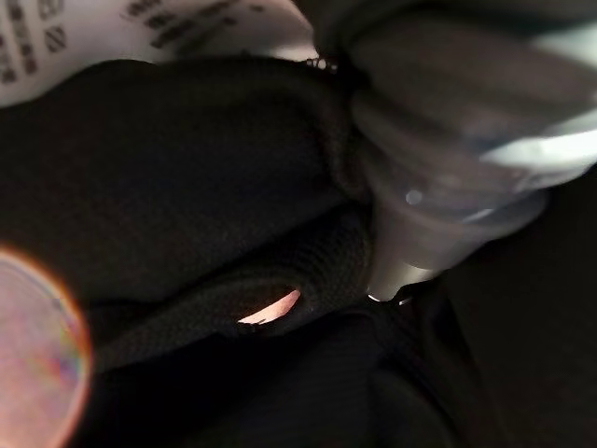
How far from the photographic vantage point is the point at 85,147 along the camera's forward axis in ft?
0.214

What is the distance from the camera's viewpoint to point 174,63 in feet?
0.228

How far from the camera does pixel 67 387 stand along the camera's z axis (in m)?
0.074

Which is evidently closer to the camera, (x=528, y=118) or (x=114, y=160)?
(x=528, y=118)

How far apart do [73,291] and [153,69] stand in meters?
0.056

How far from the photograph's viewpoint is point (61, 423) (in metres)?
0.074

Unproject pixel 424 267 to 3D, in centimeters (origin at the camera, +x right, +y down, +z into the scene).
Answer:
(3.0, 0.7, 7.2)

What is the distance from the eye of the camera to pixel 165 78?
0.068 m

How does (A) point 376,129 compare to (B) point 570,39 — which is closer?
(B) point 570,39

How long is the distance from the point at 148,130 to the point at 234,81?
23 millimetres

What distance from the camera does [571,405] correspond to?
2.43 inches

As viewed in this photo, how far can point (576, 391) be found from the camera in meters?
0.061

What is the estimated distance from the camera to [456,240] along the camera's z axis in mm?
67

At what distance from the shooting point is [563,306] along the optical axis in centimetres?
6.1

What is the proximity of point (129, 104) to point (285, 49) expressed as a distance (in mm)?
40

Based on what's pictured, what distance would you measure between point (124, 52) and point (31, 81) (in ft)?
0.071

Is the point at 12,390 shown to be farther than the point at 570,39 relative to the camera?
Yes

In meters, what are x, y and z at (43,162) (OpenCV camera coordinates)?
(-0.057, -0.017, 0.064)

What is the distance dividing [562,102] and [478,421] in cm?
8.9

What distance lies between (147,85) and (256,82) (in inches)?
1.01

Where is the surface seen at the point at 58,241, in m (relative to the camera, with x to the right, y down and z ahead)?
(-0.055, 0.000, 0.066)
